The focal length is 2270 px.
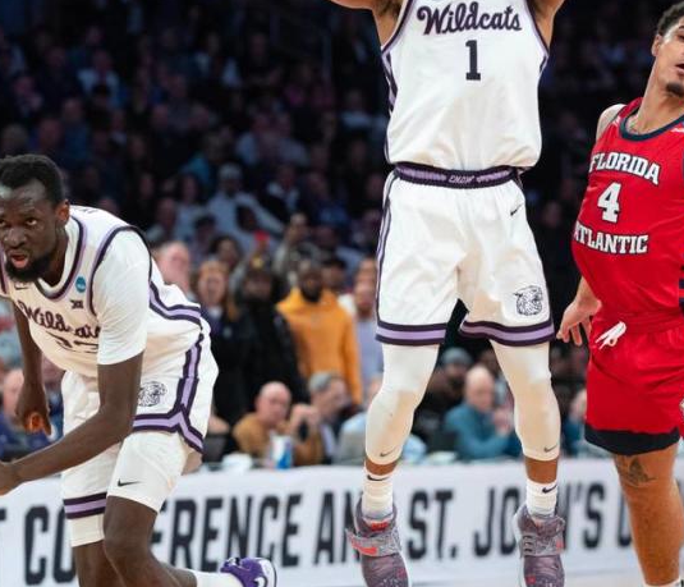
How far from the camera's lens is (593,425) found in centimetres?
855

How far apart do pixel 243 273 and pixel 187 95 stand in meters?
4.36

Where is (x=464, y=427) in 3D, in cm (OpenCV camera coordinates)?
(88, 97, 1631)

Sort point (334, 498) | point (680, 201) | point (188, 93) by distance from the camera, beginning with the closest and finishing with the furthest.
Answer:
point (680, 201)
point (334, 498)
point (188, 93)

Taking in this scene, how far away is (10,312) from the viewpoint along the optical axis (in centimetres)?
1574

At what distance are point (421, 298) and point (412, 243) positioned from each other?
0.68 feet

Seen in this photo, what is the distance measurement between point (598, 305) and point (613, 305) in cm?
31

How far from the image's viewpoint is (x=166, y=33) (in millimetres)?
20429

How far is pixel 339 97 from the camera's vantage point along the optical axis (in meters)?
21.5

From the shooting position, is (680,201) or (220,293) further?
(220,293)

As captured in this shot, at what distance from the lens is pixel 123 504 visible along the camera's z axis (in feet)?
25.3

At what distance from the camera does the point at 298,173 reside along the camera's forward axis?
786 inches

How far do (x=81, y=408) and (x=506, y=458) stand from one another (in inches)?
336

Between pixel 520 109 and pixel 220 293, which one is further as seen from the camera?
pixel 220 293

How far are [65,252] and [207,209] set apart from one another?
1091 centimetres

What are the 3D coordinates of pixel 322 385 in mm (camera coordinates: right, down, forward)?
(-134, 646, 15916)

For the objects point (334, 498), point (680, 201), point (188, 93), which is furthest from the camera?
point (188, 93)

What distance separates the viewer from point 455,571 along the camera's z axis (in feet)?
52.3

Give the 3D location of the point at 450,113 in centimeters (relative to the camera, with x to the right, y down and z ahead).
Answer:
(40, -67, 837)

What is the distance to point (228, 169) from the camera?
1866 centimetres

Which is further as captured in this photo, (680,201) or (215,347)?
(215,347)

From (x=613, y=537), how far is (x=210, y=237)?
151 inches

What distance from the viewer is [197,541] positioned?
14.5m
